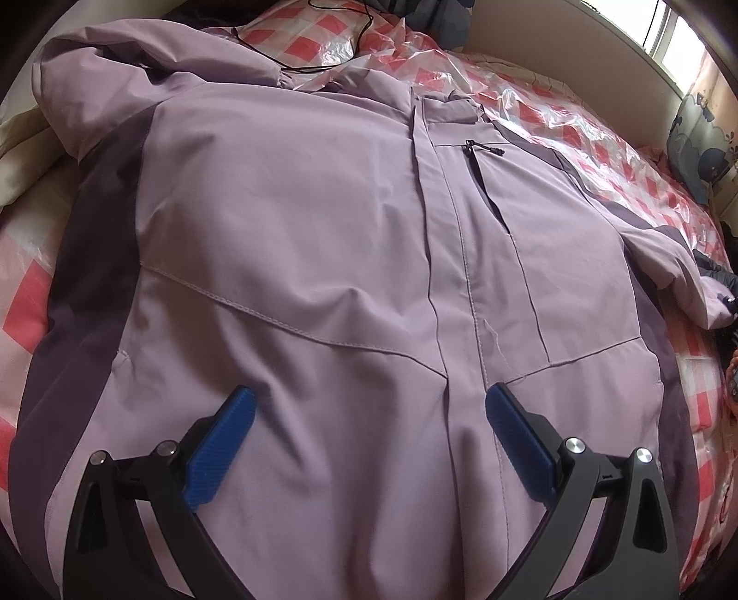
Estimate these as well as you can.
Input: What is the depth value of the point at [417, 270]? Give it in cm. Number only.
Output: 15.1
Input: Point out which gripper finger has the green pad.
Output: Neither finger has a green pad; the pads on both are blue.
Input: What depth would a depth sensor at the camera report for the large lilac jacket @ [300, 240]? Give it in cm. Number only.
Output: 13.0
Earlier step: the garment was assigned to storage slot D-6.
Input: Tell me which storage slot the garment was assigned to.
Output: Slot D-6
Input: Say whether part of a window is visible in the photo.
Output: Yes, at the top right.
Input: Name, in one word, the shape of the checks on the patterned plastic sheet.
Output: Square
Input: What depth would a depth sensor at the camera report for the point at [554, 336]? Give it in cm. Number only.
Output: 13.8
